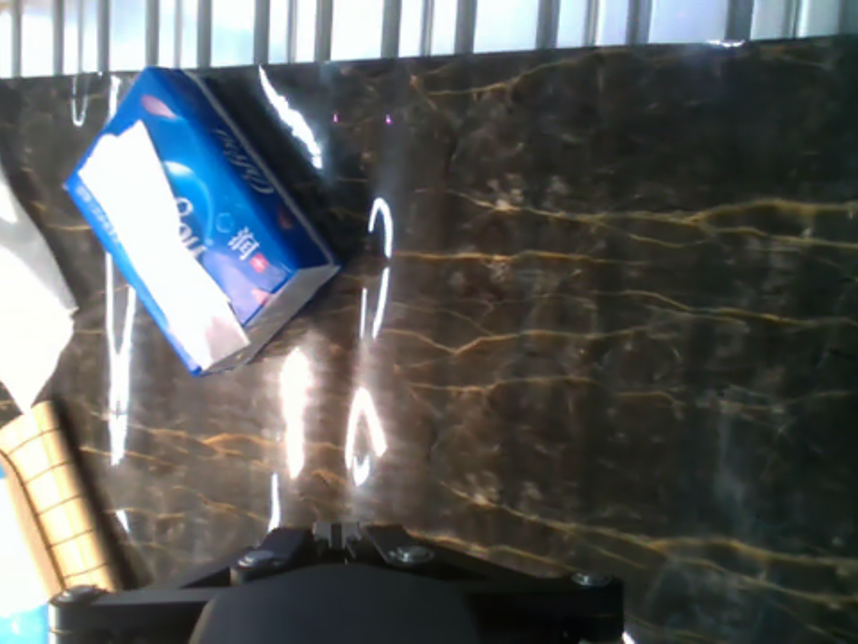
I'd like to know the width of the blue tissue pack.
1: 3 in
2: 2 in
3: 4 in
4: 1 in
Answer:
3
